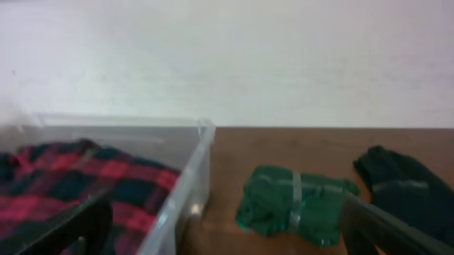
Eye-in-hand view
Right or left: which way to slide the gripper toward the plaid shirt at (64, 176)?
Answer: Left.
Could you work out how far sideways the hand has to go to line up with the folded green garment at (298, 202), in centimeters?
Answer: 10.3 cm right.
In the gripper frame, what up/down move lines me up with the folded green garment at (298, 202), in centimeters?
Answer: 16.2 cm down.
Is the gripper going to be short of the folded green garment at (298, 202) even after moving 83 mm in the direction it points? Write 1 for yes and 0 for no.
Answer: 1
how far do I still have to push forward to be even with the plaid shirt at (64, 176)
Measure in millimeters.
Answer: 179 mm.
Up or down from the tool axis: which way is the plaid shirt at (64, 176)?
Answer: Down.
